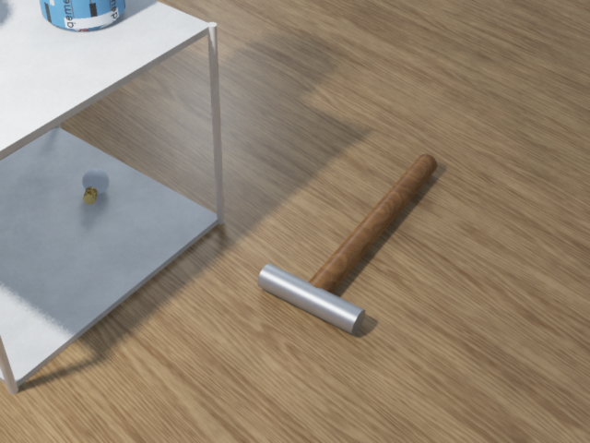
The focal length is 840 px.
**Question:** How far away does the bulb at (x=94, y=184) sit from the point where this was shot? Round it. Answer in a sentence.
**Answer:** Its depth is about 93 centimeters.

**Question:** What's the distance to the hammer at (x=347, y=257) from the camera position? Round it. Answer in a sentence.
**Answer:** It's roughly 86 centimeters from the lens.

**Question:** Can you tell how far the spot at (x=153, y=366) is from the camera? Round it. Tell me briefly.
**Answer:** Maybe 78 centimeters.

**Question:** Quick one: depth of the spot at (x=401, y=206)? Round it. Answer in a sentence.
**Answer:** It's about 93 centimeters away.

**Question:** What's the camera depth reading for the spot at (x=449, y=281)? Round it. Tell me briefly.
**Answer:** Close to 88 centimeters.

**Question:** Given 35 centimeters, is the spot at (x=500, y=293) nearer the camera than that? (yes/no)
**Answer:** No

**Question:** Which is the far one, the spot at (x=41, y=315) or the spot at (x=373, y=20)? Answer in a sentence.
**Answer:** That would be the spot at (x=373, y=20).

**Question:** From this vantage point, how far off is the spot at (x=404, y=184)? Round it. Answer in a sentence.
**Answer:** I'd say 95 centimeters.

